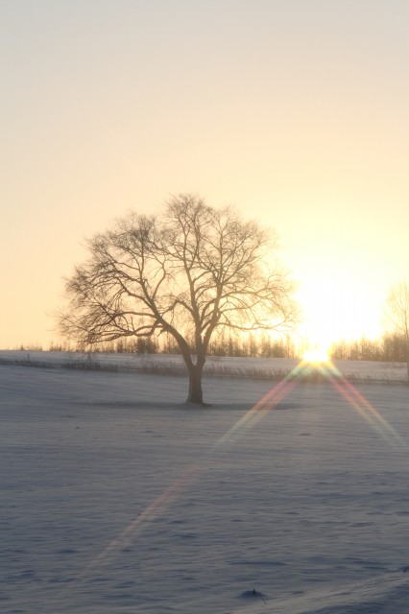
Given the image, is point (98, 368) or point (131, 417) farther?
point (98, 368)

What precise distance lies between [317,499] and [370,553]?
3657 mm

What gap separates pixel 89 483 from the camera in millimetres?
14234

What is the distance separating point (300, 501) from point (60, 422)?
17985 mm

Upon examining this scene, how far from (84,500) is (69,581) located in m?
4.67

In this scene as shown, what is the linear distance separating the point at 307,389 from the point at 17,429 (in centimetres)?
3642

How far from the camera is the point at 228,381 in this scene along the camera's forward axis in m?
64.2

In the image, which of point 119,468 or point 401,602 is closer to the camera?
point 401,602

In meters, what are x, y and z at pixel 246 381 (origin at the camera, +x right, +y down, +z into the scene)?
(2.98, 5.30, 64.50)

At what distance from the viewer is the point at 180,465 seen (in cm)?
1664

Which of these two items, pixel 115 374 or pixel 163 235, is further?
pixel 115 374

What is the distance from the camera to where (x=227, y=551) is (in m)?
9.05

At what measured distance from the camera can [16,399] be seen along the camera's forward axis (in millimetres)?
40938

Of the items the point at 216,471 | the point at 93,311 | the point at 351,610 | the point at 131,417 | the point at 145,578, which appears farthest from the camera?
the point at 93,311

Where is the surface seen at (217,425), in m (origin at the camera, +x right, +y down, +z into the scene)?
(0.43, 3.90, 29.78)

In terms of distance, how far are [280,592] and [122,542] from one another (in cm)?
255

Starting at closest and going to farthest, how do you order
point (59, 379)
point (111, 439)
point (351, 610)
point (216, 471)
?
point (351, 610) → point (216, 471) → point (111, 439) → point (59, 379)

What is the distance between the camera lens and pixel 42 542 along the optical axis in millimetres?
9367

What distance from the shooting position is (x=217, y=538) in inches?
382

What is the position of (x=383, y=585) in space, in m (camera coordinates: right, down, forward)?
(1.48, 2.30, 7.46)

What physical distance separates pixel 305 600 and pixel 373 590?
61 centimetres

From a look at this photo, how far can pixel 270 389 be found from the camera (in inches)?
2329

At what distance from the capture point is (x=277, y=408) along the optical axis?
4194cm
